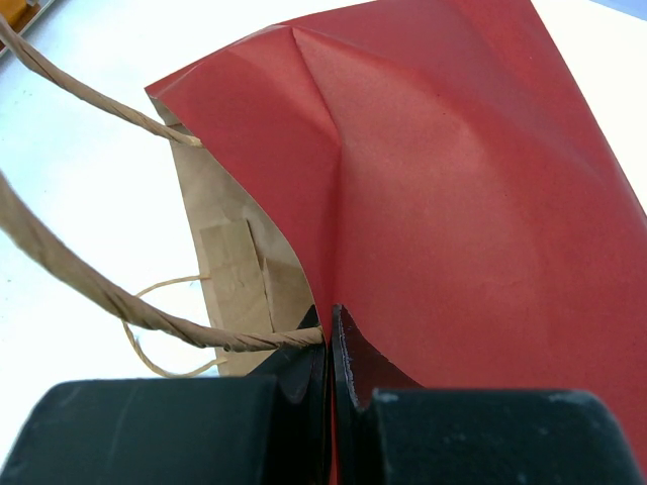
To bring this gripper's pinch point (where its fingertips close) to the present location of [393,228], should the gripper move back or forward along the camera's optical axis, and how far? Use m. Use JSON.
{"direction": "forward", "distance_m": 0.087}

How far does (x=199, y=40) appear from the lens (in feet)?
1.293

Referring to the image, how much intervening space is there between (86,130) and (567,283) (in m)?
0.427

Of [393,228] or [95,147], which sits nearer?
[393,228]

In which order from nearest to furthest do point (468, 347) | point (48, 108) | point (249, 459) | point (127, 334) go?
point (249, 459) → point (468, 347) → point (127, 334) → point (48, 108)

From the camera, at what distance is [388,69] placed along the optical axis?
24.9 cm

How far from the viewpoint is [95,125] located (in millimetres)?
378

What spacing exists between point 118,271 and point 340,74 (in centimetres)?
25.2

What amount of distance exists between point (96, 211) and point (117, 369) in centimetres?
14.2

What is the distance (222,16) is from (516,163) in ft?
1.066

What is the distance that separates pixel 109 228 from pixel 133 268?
0.045 metres

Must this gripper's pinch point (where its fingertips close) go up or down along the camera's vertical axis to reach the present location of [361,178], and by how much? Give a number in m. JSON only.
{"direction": "up", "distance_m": 0.060}

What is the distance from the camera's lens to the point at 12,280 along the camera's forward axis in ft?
1.142

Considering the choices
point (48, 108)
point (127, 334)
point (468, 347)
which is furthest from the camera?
point (48, 108)

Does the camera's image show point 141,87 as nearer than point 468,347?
No

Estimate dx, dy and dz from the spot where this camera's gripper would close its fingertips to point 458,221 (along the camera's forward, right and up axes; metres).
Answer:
(0.096, 0.080, 0.035)

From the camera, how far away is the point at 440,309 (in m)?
0.231

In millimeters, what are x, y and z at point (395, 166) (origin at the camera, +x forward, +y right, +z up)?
(246, 40, 51)

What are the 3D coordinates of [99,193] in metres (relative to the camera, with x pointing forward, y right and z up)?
(0.362, -0.213, 0.051)

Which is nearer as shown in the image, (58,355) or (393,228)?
(393,228)

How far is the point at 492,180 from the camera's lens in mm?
253

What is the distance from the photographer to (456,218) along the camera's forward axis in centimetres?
24.6

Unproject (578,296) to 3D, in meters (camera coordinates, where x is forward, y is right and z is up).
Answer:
(0.249, 0.156, -0.030)

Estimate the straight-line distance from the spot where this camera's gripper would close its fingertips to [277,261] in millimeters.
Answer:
187

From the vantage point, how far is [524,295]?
243mm

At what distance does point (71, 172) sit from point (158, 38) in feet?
0.521

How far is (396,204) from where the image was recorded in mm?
241
